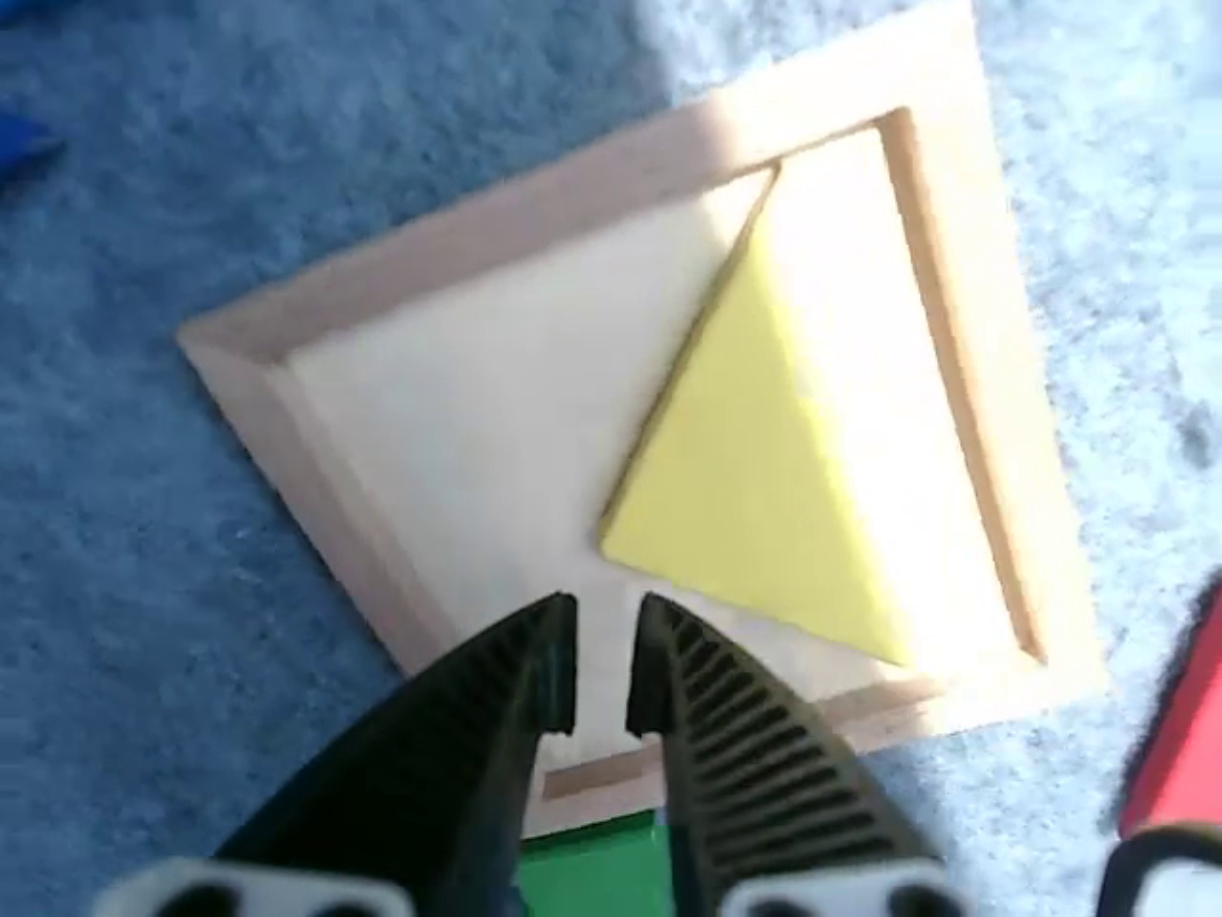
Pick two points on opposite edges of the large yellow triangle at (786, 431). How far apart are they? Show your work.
Actual size ~ 5.4 cm
Opposite edges: (622, 477), (944, 388)
Apparent size = sqrt((944 - 622)**2 + (477 - 388)**2) = 334 px
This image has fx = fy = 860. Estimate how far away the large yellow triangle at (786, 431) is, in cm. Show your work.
Distance = focal length * actual size / apparent size = 860 * 5.4 / 334 = 13.9 cm
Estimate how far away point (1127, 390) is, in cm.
13.9
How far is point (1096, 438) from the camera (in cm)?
14.3
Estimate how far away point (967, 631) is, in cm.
16.0
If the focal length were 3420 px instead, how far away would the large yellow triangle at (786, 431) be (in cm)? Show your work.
Distance = focal length * actual size / apparent size = 3420 * 5.4 / 334 = 55.3 cm
